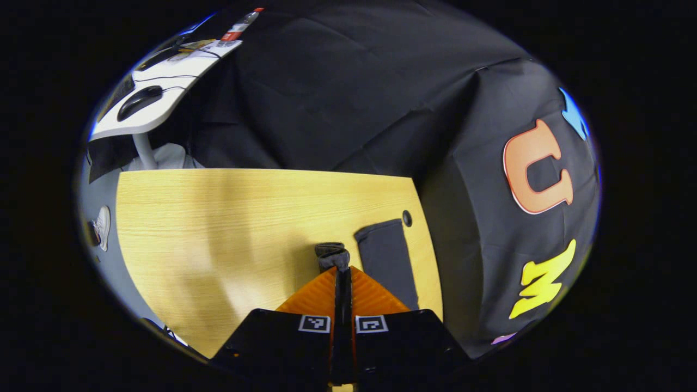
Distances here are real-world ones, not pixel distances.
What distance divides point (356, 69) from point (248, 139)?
0.58 metres

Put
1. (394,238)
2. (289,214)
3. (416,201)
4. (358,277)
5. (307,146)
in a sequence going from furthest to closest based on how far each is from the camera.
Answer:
1. (307,146)
2. (416,201)
3. (394,238)
4. (289,214)
5. (358,277)

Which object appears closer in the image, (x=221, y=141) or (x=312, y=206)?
(x=312, y=206)

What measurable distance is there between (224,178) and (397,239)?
380mm

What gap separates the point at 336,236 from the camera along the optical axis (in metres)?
0.29

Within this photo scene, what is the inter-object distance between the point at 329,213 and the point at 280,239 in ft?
0.34

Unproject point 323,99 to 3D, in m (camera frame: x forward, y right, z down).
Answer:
(0.539, -0.087, -0.417)

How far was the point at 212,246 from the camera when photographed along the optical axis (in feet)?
0.50

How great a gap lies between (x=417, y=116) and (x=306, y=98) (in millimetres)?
430

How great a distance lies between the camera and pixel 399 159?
69.0 cm

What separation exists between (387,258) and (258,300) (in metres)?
0.27

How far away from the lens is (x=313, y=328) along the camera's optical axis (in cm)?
5.8

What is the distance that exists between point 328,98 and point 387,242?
22.63 inches

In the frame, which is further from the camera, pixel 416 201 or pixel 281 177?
pixel 416 201

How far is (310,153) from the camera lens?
72.7 centimetres

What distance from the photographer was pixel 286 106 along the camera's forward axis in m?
0.56

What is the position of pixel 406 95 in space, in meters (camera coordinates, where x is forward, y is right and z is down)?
(0.503, 0.216, -0.432)

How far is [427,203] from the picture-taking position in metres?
0.57

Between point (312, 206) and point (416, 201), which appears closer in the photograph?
point (312, 206)

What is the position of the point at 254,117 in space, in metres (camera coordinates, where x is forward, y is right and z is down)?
(0.586, -0.395, -0.391)

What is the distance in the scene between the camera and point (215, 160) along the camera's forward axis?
67.5 centimetres

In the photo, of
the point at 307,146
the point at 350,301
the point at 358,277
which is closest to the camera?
the point at 350,301

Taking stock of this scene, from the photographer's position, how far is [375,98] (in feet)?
1.74
